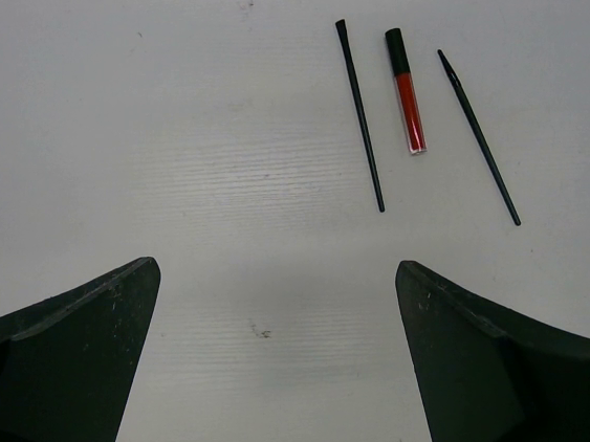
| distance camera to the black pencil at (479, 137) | 33.8 centimeters |
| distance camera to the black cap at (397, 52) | 32.9 centimeters |
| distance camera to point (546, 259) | 34.0 centimeters |
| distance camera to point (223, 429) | 33.2 centimeters |
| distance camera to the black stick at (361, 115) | 33.6 centimeters |
